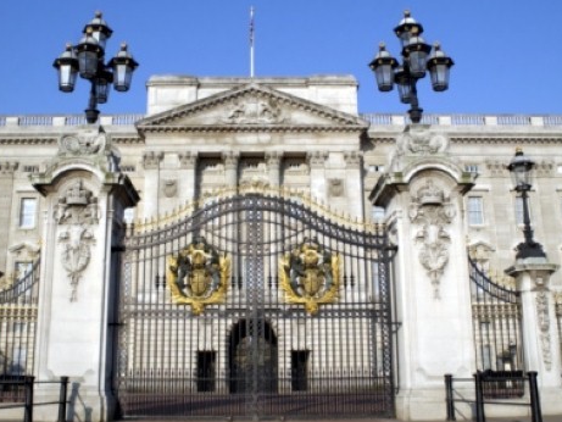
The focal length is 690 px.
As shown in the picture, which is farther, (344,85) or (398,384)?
(344,85)

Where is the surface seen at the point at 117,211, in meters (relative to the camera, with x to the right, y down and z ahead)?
(-3.65, 0.01, 15.23)

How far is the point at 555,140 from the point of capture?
4849cm

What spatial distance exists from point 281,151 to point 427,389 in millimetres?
31202

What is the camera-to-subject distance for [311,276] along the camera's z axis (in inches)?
601

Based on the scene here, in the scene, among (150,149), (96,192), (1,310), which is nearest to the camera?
(96,192)

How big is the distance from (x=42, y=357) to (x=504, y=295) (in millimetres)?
10511

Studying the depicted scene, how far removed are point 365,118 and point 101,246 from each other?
1356 inches

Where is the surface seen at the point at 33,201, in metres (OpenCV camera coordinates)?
(-16.98, -0.63, 46.46)

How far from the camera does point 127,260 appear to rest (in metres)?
15.2

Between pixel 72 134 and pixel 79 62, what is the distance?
161cm

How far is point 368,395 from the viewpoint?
50.9 ft

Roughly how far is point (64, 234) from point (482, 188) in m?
38.3

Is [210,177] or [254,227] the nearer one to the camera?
[254,227]

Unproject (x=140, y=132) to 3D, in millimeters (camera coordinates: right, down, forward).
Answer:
(-9125, -5121, 44368)

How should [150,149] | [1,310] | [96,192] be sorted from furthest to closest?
[150,149], [1,310], [96,192]

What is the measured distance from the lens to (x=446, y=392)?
13.8 meters

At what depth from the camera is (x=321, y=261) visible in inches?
612

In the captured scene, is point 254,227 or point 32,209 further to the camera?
point 32,209

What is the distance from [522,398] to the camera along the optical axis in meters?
15.6

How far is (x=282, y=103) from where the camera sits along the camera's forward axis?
1743 inches

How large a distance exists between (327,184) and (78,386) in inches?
1244

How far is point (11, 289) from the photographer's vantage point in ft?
48.9
